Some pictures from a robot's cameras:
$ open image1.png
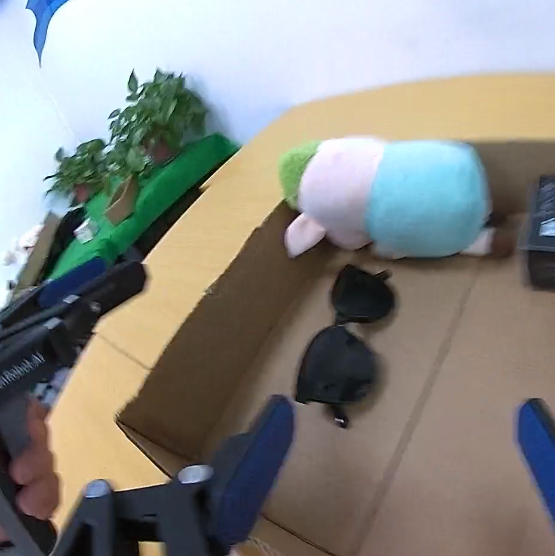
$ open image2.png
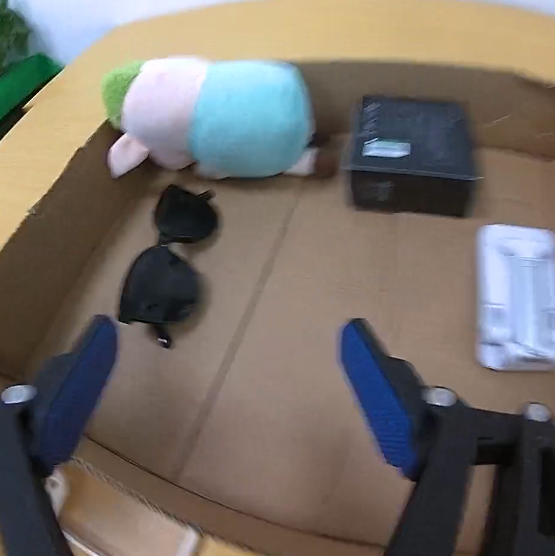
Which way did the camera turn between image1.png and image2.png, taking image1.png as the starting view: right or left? Right.
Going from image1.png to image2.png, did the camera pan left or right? Right.
